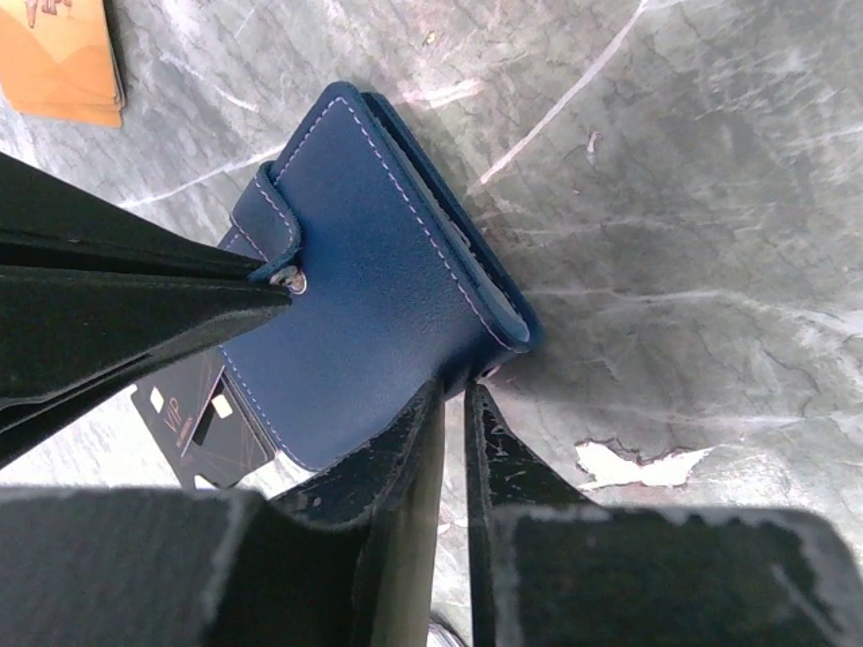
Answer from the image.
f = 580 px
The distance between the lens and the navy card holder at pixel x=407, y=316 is 0.15 m.
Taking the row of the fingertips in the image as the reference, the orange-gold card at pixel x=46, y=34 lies above it.
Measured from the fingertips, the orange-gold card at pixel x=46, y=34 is 0.20 m away.
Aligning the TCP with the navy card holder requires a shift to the left.
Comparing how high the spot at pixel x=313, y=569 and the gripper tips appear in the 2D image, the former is lower.
